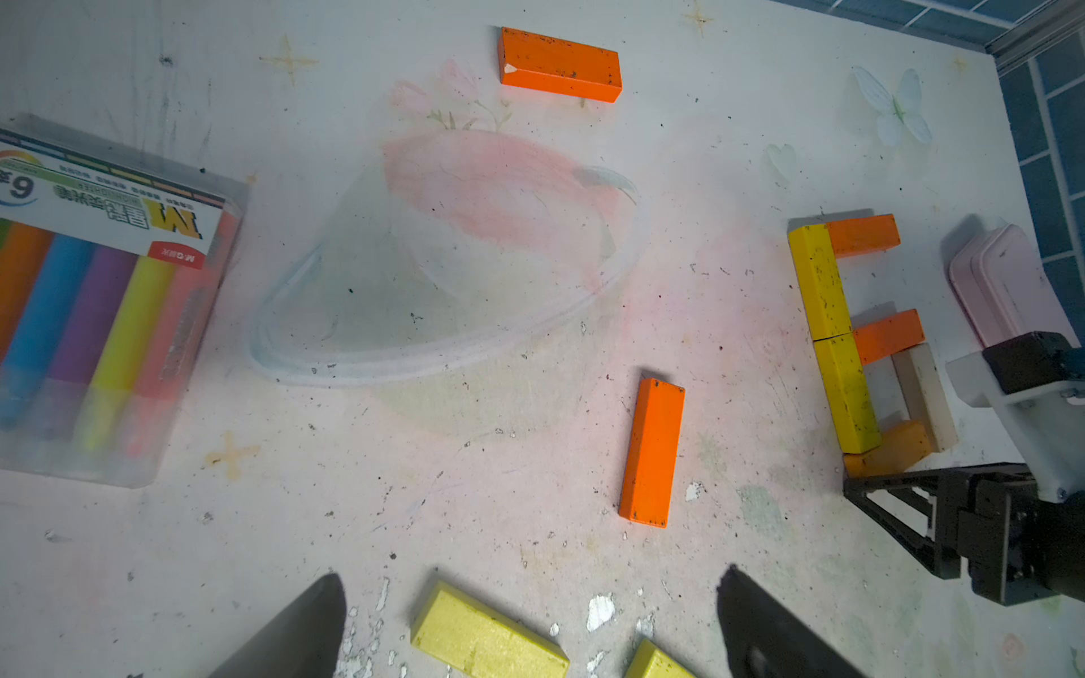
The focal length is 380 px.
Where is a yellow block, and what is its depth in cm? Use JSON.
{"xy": [811, 246], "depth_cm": 31.3}
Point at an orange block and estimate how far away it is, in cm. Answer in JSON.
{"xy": [548, 64], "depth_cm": 26.4}
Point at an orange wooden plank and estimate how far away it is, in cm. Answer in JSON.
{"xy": [890, 335], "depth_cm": 32.7}
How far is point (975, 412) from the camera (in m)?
0.372
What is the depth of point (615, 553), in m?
0.250
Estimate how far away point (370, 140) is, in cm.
23.7
